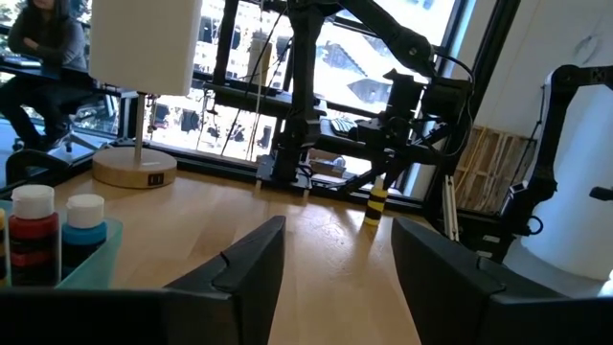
The correct sideways move for the gripper to avoid the small blue bottle at column 83, row 228 is to the right.
Compared with the cap at column 33, row 195, the jaws are further to the right in the image.
